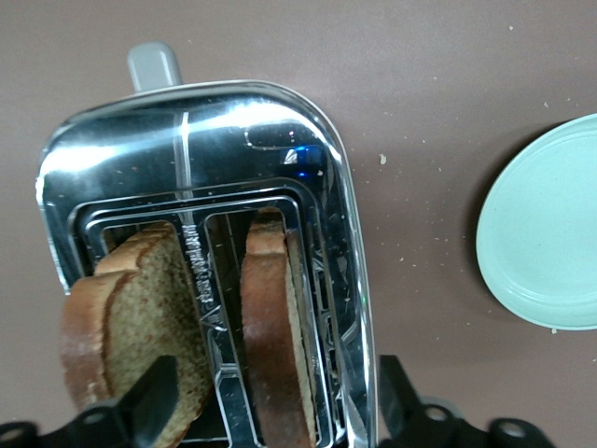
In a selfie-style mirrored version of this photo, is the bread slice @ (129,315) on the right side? Yes.
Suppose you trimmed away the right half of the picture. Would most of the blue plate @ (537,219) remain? No.
